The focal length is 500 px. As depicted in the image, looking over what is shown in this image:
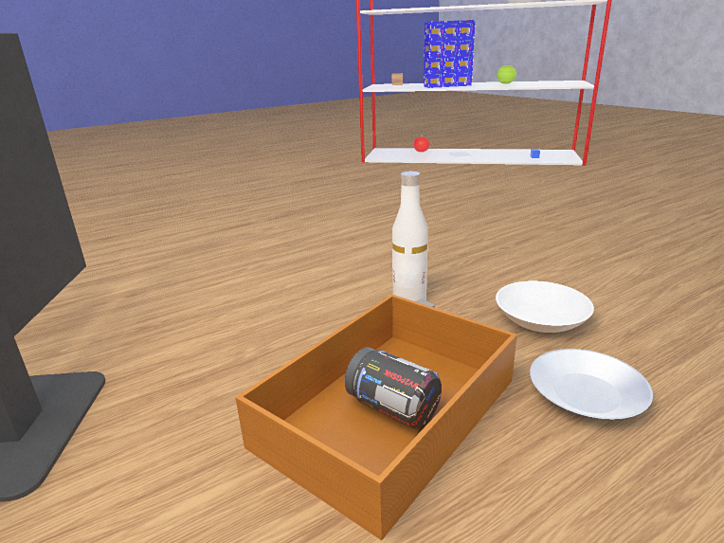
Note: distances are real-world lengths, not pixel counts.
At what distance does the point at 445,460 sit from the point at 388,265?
53.6 cm

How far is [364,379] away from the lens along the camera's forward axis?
0.606m

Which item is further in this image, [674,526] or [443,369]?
[443,369]

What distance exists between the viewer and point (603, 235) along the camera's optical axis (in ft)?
3.787

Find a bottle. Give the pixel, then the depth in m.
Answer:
(409,243), 0.824 m

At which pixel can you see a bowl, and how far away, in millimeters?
(544, 306), 857 millimeters

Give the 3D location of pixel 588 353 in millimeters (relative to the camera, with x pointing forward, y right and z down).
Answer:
(701, 316, 115)

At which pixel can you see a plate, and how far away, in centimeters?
(591, 384), 66.6 centimeters

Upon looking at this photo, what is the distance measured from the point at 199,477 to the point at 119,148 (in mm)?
2185

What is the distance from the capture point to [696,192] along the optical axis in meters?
1.422

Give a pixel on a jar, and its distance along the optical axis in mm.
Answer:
(393, 386), 584 mm

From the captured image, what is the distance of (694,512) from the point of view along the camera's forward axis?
19.29 inches

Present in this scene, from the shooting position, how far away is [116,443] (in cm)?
60.4

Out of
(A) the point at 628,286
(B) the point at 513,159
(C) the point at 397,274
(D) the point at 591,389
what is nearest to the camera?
(D) the point at 591,389

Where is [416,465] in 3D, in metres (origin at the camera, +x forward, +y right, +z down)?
(0.496, 0.054, 0.193)

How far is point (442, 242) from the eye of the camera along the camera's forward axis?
1152 mm

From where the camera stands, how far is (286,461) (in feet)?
1.758

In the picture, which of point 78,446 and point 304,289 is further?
point 304,289

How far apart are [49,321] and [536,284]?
2.799ft

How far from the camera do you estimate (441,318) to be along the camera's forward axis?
0.716 meters

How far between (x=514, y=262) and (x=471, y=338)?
0.397m
